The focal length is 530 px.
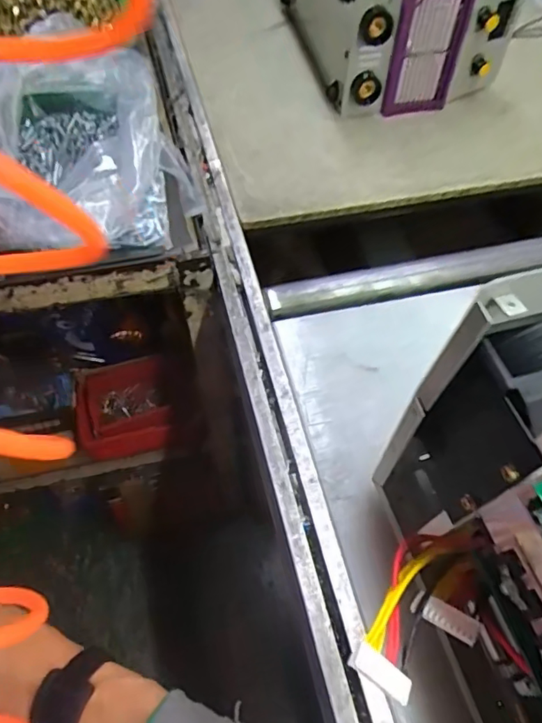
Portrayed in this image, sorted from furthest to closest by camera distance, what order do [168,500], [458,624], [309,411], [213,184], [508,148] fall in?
1. [168,500]
2. [508,148]
3. [213,184]
4. [309,411]
5. [458,624]

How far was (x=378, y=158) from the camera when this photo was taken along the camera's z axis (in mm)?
711

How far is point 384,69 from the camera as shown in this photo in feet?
2.286

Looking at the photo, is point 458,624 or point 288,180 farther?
point 288,180

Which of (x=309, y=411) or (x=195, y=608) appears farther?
(x=195, y=608)

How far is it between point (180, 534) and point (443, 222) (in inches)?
30.73

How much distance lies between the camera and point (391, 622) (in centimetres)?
30.8

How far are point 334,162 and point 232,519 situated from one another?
0.723 meters

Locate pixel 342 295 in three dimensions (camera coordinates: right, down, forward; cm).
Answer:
(8.0, -7.3, 61.1)

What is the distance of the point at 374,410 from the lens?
496 millimetres

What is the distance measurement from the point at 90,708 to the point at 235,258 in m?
0.440

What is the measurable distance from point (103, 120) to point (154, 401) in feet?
1.332

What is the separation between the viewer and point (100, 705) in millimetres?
315

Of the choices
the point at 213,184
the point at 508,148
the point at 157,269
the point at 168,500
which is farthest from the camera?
the point at 168,500

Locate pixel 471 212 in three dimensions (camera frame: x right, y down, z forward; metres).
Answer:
(0.276, -0.203, 0.756)

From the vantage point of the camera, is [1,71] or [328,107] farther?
[328,107]

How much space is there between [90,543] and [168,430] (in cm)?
41.1

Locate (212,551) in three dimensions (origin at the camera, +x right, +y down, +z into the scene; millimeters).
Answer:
(-124, 403, 1108)

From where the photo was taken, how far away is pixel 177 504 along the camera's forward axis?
1.080m

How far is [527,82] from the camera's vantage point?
0.772m

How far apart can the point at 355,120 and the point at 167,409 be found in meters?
0.488

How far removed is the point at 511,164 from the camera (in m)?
0.721

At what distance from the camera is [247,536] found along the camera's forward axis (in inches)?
43.42
